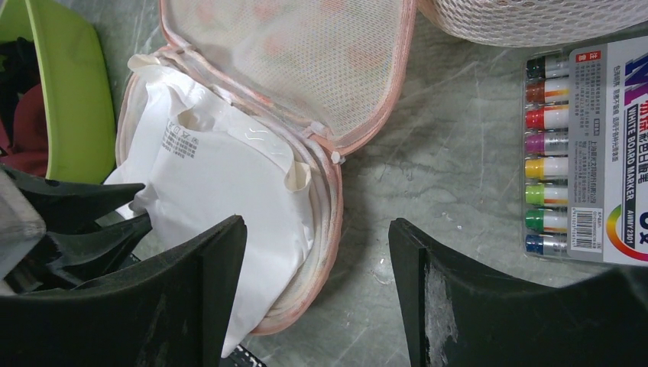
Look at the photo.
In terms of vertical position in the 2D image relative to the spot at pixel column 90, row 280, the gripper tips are further up.
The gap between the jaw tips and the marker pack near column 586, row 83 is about 13.2 centimeters.
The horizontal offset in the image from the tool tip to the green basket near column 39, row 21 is 33.0 centimeters left.
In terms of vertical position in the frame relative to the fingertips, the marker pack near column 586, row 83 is further up.
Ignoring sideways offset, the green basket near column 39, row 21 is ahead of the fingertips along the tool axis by 30.2 centimeters.
